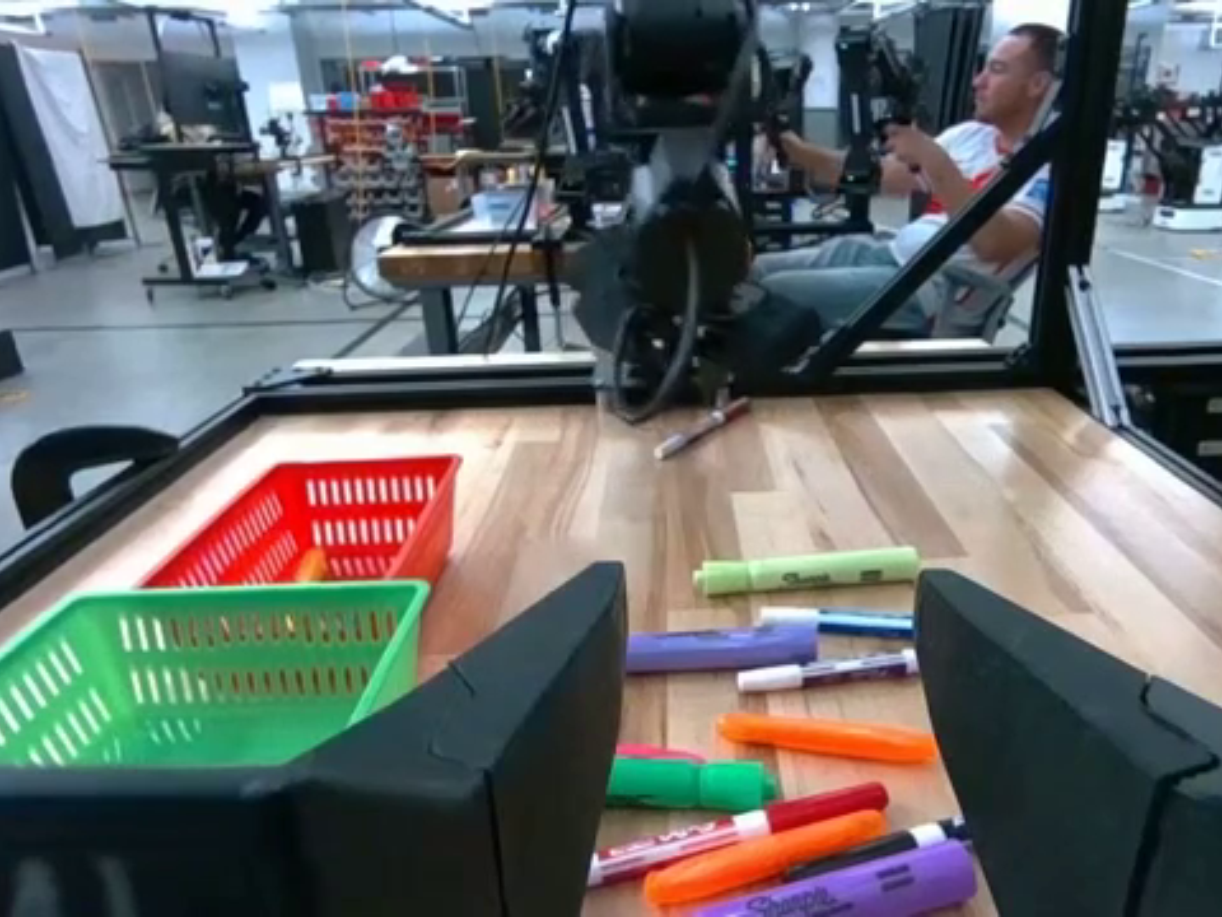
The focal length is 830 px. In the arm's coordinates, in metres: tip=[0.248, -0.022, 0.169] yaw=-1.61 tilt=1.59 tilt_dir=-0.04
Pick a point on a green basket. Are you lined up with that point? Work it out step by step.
Green basket: pixel (161, 676)
Spot straight below the gripper: below the image
Error right in the image ≈ -0.252 m
Error up in the image ≈ 0.210 m
Image right, in the arm's axes = (cos(yaw), sin(yaw)) = (cos(-1.61), sin(-1.61)) = (-0.039, -0.999)
Image up, in the arm's axes = (-sin(yaw), cos(yaw)) = (0.999, -0.039)
Move = error right * image right + error up * image up = -0.252 * (-0.039, -0.999) + 0.210 * (0.999, -0.039) = (0.220, 0.244) m
Target = tip + move = (0.248, -0.022) + (0.220, 0.244) = (0.468, 0.222) m
Distance to move = sqrt(0.220^2 + 0.244^2) = 0.329 m
Lined up (within 0.02 m)? 0.329 >= 0.02, so no
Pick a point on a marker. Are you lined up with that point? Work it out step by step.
Marker: pixel (625, 862)
Spot straight below the gripper: below the image
Error right in the image ≈ -0.043 m
Error up in the image ≈ 0.124 m
Image right, in the arm's axes = (cos(yaw), sin(yaw)) = (cos(-1.61), sin(-1.61)) = (-0.039, -0.999)
Image up, in the arm's axes = (-sin(yaw), cos(yaw)) = (0.999, -0.039)
Move = error right * image right + error up * image up = -0.043 * (-0.039, -0.999) + 0.124 * (0.999, -0.039) = (0.126, 0.038) m
Target = tip + move = (0.248, -0.022) + (0.126, 0.038) = (0.374, 0.016) m
Distance to move = sqrt(0.126^2 + 0.038^2) = 0.132 m
Lined up (within 0.02 m)? 0.132 >= 0.02, so no
